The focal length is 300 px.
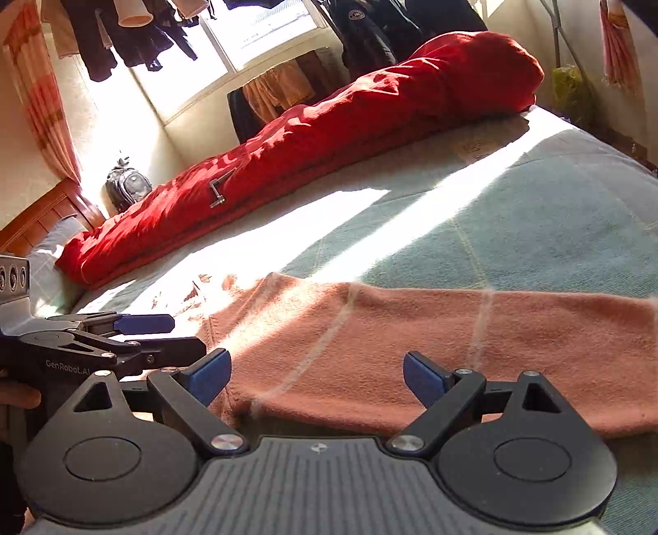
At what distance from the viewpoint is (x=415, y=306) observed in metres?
0.228

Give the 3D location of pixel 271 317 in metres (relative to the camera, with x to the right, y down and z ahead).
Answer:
(-0.045, 0.032, 0.290)

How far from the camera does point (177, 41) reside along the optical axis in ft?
5.082

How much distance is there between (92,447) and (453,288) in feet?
0.804

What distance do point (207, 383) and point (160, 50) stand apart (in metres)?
2.206

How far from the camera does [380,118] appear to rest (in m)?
0.510

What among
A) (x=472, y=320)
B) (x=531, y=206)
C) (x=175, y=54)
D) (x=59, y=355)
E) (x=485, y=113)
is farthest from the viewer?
(x=175, y=54)

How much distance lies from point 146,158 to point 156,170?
13.3 centimetres

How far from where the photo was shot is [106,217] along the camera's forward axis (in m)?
1.554

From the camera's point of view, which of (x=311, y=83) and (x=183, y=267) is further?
(x=311, y=83)

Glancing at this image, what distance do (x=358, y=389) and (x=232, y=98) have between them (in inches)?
72.34

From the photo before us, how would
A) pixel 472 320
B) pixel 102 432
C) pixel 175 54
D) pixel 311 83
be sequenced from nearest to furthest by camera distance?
pixel 102 432 < pixel 472 320 < pixel 311 83 < pixel 175 54

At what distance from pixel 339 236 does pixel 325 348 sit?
176mm

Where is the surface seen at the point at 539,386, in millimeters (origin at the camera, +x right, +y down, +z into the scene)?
(67, 31, 72)

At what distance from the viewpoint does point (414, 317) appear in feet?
0.732

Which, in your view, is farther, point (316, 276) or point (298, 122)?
point (298, 122)

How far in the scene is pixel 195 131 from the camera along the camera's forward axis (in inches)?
87.80

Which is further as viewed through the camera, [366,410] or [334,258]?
[334,258]

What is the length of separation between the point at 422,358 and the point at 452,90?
55.2cm

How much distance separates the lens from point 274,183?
0.627 m

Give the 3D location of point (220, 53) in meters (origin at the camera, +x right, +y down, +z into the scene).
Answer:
(-0.756, -1.779, 1.796)

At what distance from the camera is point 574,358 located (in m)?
0.130

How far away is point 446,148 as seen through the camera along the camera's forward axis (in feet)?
1.490
